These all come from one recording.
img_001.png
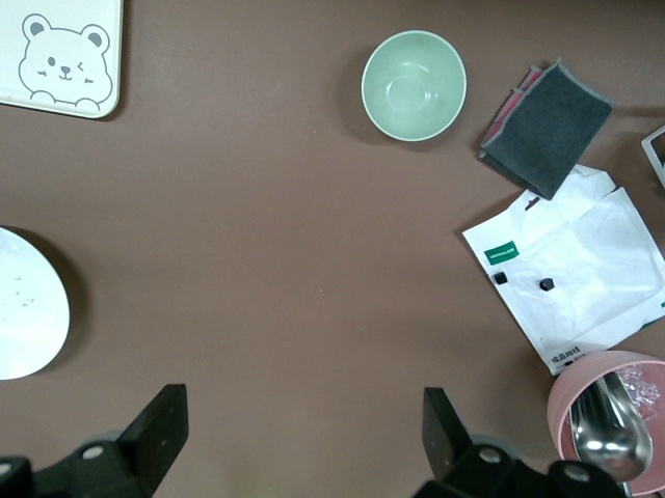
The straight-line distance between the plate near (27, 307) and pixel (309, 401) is 42.3 centimeters.
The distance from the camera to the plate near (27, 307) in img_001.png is 56.2 centimeters.
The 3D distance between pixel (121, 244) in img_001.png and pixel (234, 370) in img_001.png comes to 23.8 centimeters.
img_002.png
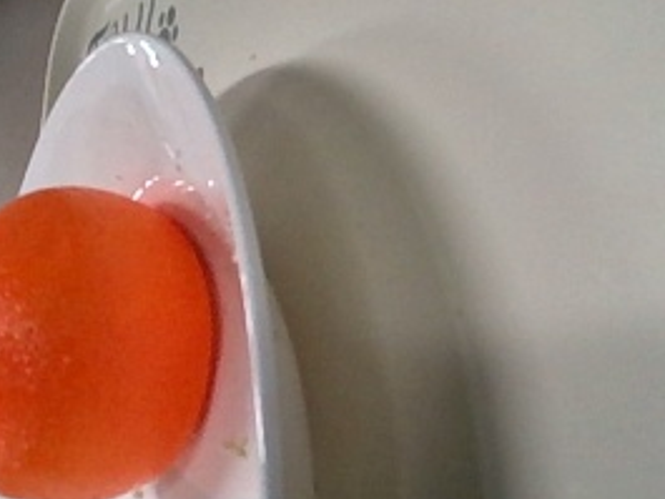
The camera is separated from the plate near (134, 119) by 23.2 centimeters.
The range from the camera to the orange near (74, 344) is 19.9 centimeters.
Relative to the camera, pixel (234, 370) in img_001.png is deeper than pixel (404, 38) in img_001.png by 13.6 centimeters.
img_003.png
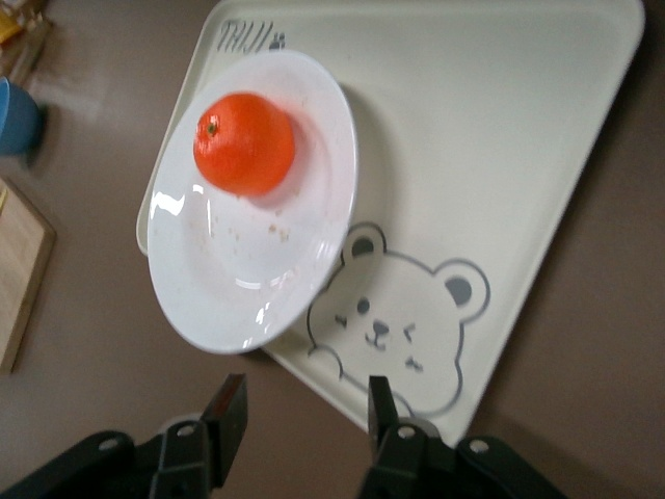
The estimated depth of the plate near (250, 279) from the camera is 30.9 centimeters.
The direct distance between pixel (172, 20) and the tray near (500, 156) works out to 44.4 centimeters.
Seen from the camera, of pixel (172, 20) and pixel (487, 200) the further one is pixel (172, 20).
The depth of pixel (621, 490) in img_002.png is 12.4 centimeters.
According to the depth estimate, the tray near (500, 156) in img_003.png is 22.1 centimeters from the camera.
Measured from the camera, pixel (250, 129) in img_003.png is 27.2 centimeters away.
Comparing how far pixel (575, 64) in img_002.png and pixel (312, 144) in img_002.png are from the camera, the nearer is pixel (575, 64) in img_002.png.
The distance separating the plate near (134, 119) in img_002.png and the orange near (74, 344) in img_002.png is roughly 6.1 centimeters.
